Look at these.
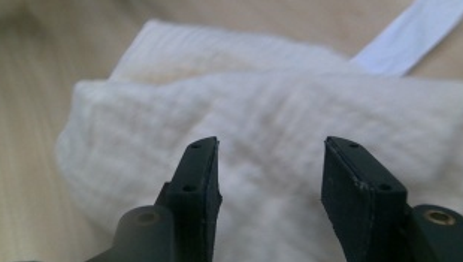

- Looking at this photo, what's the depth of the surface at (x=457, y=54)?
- Around 18cm.
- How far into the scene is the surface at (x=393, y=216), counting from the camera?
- Around 7cm.
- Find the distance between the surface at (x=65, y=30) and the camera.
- Around 26cm.
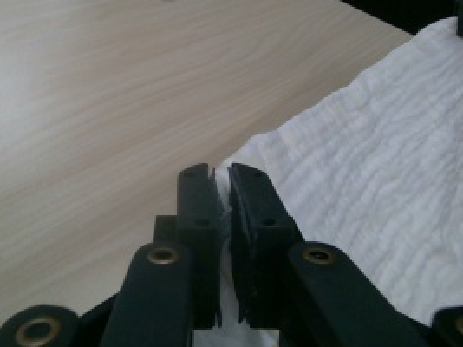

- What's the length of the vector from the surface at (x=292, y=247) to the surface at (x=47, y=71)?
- Around 29cm.
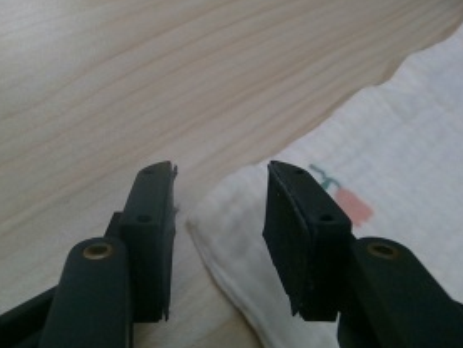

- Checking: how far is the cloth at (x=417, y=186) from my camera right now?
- Around 16cm.
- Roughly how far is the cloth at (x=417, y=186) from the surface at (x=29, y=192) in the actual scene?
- Around 15cm.
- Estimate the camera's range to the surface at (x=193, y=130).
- Around 14cm.
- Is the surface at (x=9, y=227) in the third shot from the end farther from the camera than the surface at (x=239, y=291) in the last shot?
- Yes.
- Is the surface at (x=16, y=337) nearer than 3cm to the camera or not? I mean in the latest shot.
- No.
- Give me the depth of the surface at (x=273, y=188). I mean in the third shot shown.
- Around 9cm.
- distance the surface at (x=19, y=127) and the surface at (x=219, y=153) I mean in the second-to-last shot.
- Around 14cm.
